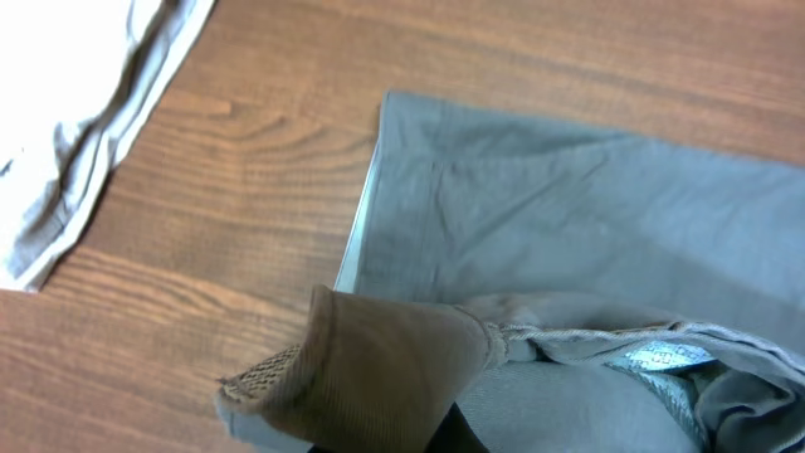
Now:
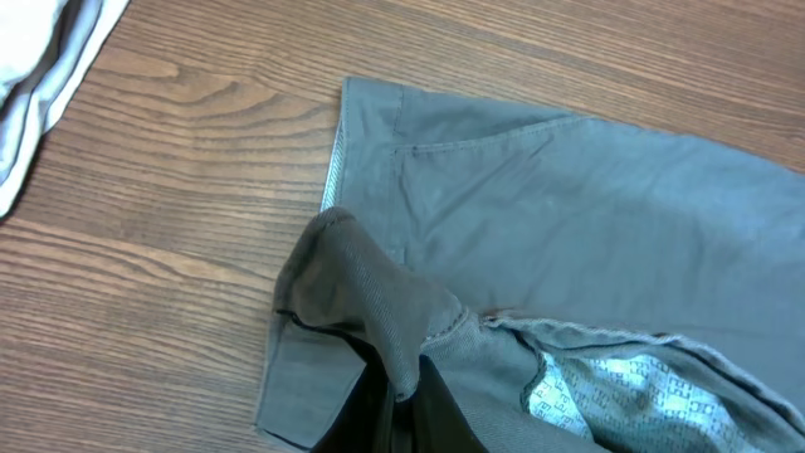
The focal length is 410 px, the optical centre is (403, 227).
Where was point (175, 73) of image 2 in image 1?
[228, 110]
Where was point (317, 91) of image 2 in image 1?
[362, 124]
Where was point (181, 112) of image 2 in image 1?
[233, 147]
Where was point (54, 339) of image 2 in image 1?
[107, 365]
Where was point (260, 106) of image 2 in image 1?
[307, 140]
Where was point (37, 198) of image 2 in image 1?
[101, 229]
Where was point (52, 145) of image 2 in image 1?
[118, 180]
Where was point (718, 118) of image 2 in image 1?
out of view
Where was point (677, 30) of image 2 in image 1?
[767, 45]
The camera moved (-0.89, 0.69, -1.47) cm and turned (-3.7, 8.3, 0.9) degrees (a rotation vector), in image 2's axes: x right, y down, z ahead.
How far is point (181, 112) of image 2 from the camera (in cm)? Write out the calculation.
In image 1: (233, 147)
Lens distortion: small
With the camera's turn undone = (233, 147) rotated by (3.7, -8.3, -0.9) degrees = (153, 115)
Disparity in x = 153 - 181 = -28 px
Pixels from centre = 153 - 403 = -250 px
Depth = (focal length · move right - pixels from centre · move ahead) / disparity = (410 · (-0.89) - (-250) · (-1.47)) / (-28) = (-364.9 - 367.5) / (-28) = -732.4 / (-28) = 26.2 cm
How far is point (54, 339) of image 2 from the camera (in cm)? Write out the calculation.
In image 1: (107, 365)
Lens distortion: small
With the camera's turn undone = (107, 365) rotated by (3.7, -8.3, -0.9) degrees = (16, 357)
Disparity in x = 16 - 54 = -38 px
Pixels from centre = 16 - 403 = -387 px
Depth = (focal length · move right - pixels from centre · move ahead) / disparity = (410 · (-0.89) - (-387) · (-1.47)) / (-38) = (-364.9 - 568.89) / (-38) = -933.79 / (-38) = 24.6 cm
